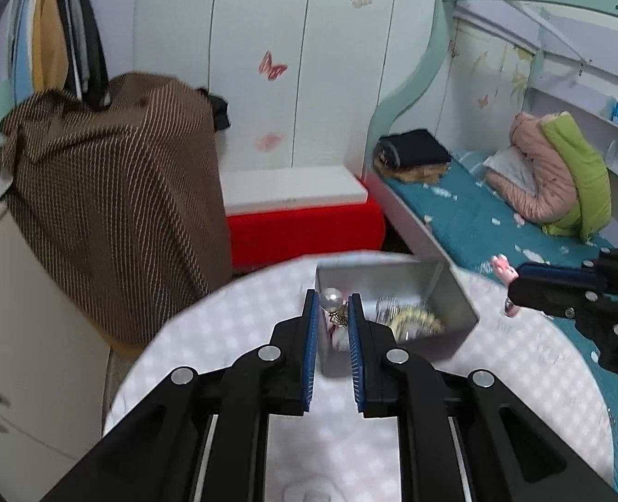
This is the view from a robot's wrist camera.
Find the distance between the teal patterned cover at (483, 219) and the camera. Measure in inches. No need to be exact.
Approximately 39 inches.
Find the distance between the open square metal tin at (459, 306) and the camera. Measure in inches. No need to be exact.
Approximately 10 inches.
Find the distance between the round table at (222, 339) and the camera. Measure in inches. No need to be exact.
Approximately 11 inches.
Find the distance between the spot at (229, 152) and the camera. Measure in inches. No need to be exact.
Approximately 48 inches.
